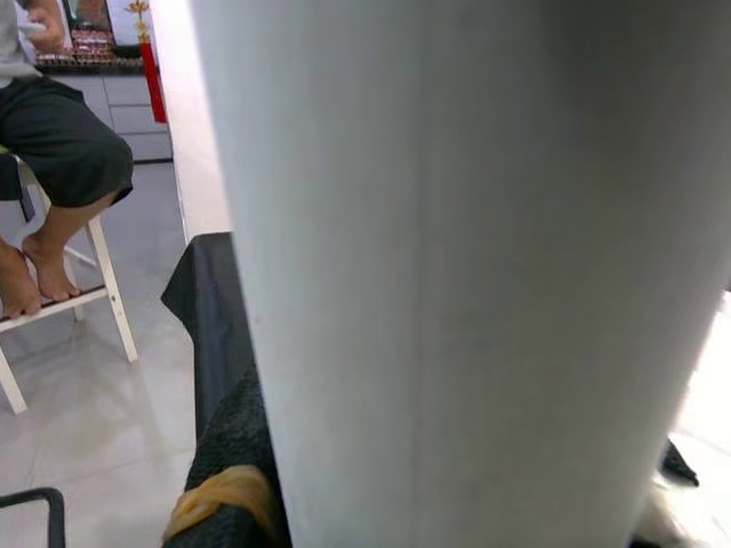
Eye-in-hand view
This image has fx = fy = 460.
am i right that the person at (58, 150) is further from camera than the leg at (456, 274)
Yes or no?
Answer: Yes
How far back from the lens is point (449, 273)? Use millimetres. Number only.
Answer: 46
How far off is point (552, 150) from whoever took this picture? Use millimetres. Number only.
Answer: 41
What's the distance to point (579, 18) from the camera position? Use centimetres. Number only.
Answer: 3.7
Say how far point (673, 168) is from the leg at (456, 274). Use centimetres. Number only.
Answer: 2.2
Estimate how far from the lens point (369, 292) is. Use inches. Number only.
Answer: 1.9
